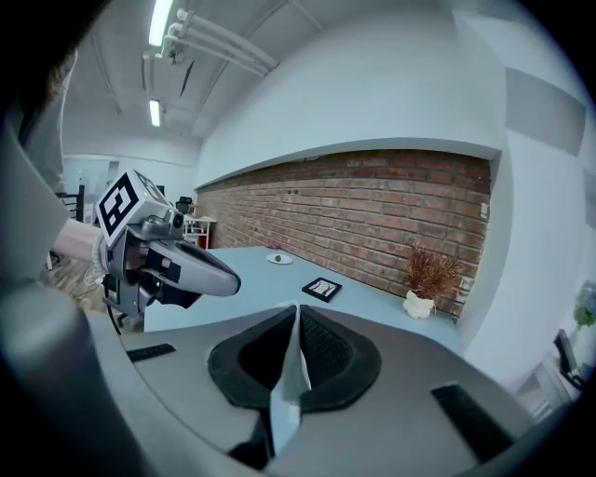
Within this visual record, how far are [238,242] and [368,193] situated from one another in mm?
1439

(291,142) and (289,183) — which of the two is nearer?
(291,142)

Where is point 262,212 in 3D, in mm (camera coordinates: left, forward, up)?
(355, 1255, 230)

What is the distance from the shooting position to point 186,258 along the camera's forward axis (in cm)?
12.1

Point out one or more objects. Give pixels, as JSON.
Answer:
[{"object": "tissue", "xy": [287, 387]}]

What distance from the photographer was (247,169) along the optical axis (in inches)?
50.79

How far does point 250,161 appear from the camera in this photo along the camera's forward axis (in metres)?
1.165

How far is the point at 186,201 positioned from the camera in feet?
9.957

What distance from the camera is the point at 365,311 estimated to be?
0.429m

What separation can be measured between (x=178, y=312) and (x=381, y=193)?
89.2 cm

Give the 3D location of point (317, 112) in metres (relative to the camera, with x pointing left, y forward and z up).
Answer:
(-0.098, 0.675, 0.754)

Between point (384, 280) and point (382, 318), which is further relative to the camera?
point (384, 280)

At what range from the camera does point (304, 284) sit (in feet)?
1.885

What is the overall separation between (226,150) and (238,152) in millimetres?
530

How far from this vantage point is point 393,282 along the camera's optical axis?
1.874 feet

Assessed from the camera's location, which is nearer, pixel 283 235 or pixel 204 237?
pixel 283 235

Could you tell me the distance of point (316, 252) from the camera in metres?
0.865

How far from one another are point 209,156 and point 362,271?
3.342m
